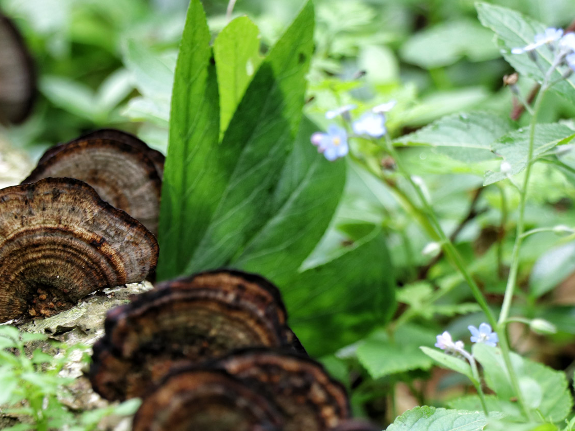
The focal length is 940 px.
(1) Which is nearer to us in this shot, the shelf fungus cluster located at (264, 411) or the dark brown mushroom located at (39, 254)?
Solution: the shelf fungus cluster
(2) what depth is the broad green leaf located at (190, 147) at
Solution: 37.0 centimetres
